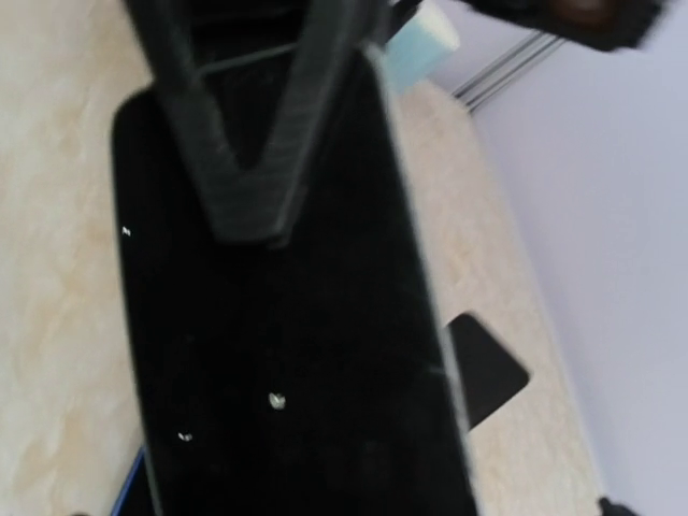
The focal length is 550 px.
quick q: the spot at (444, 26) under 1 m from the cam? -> yes
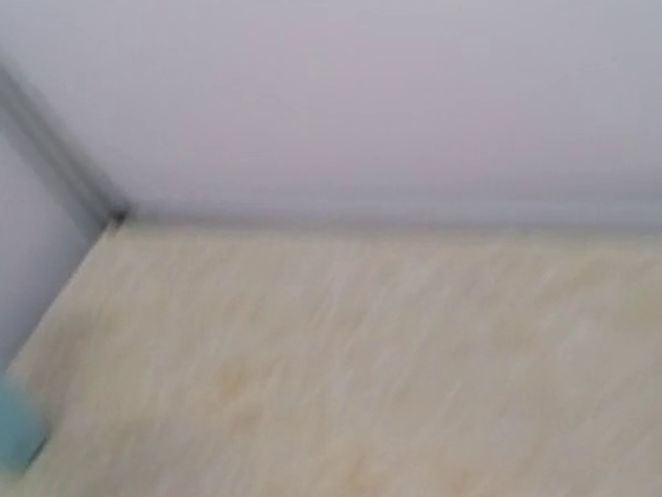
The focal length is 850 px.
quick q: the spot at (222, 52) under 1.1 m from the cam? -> yes
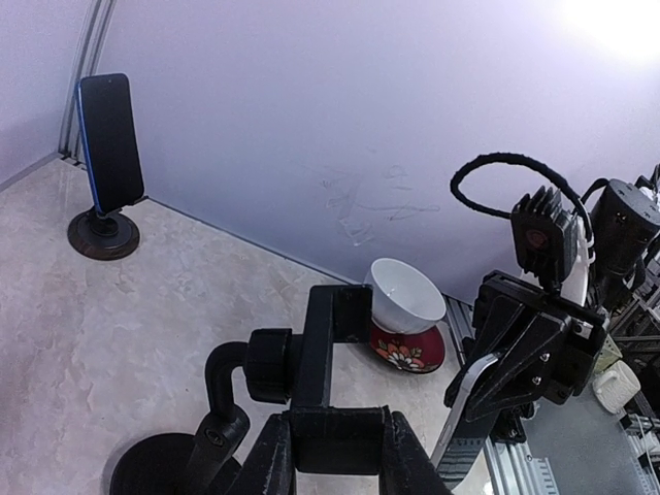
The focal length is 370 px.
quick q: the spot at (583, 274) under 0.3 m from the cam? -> yes
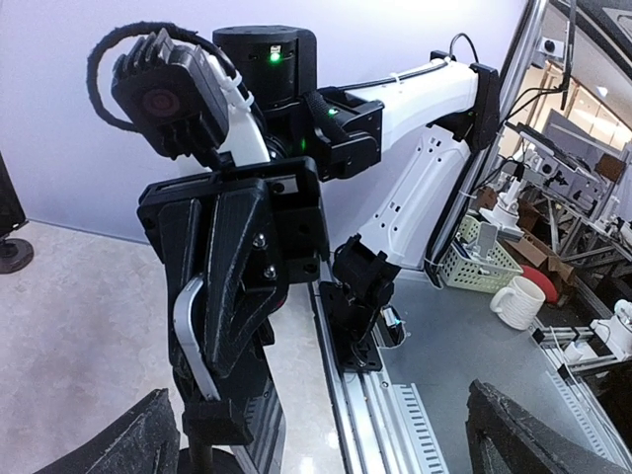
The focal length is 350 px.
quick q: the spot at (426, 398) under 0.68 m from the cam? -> yes
